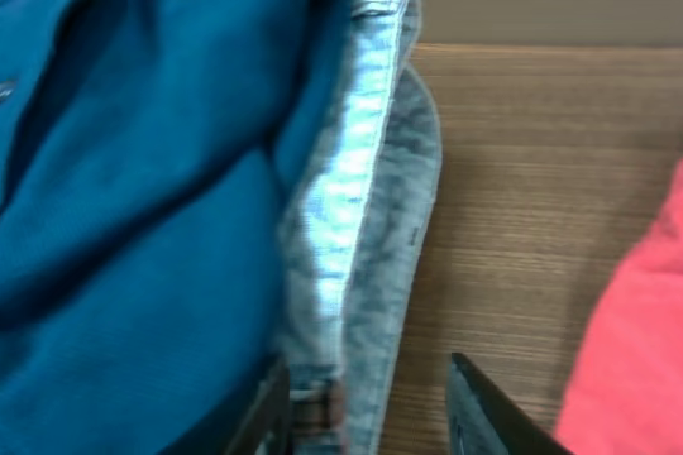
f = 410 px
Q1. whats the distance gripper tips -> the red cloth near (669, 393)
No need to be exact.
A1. 13 cm

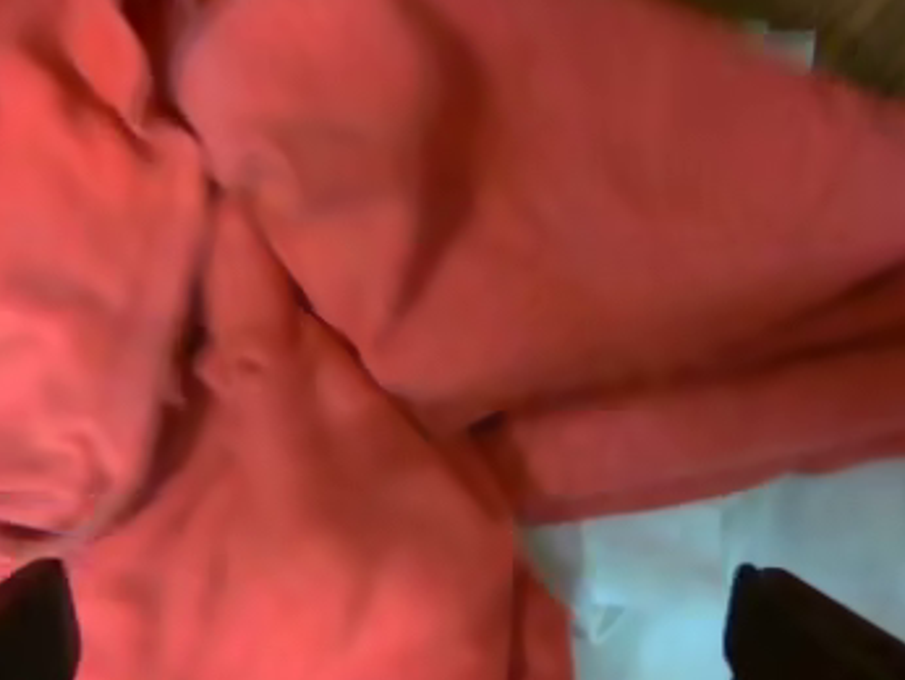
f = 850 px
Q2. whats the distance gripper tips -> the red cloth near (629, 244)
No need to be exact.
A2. 6 cm

